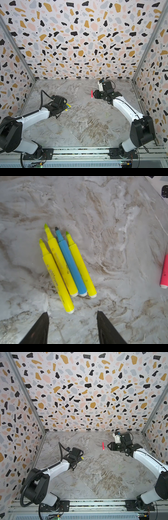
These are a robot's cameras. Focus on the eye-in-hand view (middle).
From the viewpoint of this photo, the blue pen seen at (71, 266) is 16.2 centimetres away.
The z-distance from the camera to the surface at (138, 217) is 28.3 centimetres.
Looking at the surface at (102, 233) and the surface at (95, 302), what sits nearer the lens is the surface at (95, 302).
